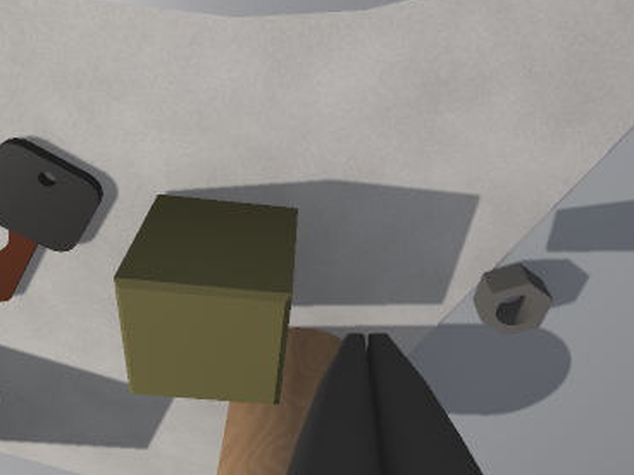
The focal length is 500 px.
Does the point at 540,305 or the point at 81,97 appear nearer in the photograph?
the point at 81,97

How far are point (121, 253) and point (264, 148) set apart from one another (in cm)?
4.9

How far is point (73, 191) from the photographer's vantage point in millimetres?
114

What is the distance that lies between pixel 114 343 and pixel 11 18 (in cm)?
9.0

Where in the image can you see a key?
[33,209]

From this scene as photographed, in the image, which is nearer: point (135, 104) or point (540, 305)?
point (135, 104)

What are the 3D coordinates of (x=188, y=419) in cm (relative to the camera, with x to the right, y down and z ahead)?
(-4.3, 6.1, 16.8)

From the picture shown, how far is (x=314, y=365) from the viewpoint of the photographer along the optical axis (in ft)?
0.433

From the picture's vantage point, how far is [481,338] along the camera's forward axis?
0.147 meters

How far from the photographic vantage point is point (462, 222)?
12.2 cm

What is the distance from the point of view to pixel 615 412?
0.546 ft

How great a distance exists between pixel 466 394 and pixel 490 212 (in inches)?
2.77

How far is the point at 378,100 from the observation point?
10.5cm

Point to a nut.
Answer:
(517, 308)

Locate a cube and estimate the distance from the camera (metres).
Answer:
[207,300], 0.093 metres

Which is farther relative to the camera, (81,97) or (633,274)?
(633,274)

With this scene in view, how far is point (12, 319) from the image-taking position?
142mm

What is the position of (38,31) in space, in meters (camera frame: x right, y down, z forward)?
(-0.055, -0.041, 0.097)

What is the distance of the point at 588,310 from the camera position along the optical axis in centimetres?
14.0
